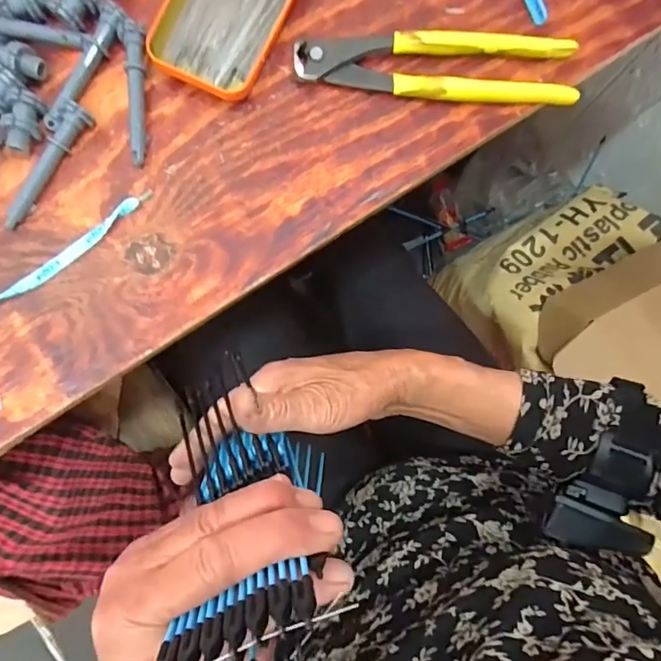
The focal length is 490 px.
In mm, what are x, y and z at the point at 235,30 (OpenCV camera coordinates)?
(-69, -218, 357)

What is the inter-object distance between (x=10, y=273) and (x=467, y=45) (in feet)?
1.175

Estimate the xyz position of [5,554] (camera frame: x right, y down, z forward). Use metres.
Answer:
(-0.381, 0.262, 0.574)

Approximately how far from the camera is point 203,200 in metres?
0.346

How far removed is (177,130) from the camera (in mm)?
352

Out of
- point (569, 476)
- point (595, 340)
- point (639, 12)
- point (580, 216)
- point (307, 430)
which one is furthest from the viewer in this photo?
point (580, 216)

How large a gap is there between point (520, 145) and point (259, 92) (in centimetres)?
88.6

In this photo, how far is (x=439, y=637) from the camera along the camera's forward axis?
0.795 feet

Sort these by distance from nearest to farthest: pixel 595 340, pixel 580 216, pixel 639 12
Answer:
pixel 639 12 < pixel 595 340 < pixel 580 216

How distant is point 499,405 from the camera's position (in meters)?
0.322

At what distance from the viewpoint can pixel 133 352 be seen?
33.2cm

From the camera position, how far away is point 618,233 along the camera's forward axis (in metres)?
0.754

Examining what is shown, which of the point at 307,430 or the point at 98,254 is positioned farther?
the point at 98,254

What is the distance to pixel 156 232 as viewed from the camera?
0.342 metres

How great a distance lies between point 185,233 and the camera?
0.343 metres

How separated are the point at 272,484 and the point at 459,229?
3.414 feet

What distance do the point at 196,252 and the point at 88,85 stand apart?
0.479ft

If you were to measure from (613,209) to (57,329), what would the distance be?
2.582 feet

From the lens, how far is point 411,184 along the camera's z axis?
35.5cm

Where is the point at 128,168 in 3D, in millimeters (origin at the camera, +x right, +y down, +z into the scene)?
(-143, -115, 346)

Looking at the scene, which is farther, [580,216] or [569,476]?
[580,216]

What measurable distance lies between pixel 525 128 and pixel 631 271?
19.79 inches

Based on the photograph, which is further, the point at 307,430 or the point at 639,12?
the point at 639,12
